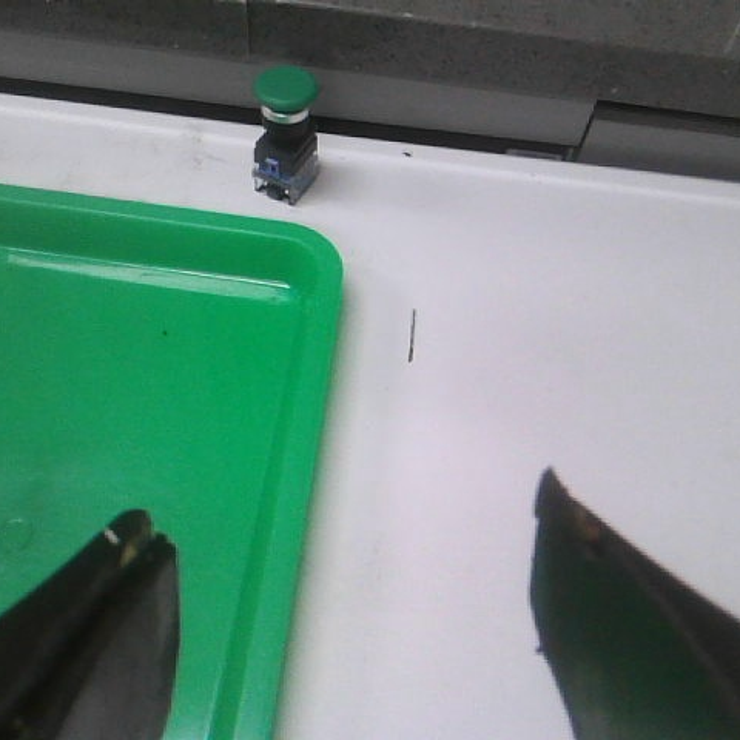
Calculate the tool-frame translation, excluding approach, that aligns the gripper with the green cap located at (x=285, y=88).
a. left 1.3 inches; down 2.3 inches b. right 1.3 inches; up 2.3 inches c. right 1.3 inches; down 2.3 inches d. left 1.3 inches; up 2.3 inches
d
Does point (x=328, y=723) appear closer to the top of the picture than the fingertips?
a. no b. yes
a
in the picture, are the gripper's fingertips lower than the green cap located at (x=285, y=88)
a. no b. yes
b
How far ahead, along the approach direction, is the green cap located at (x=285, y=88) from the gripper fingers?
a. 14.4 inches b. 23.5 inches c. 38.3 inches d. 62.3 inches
a
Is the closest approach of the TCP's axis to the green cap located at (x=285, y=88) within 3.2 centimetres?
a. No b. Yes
a
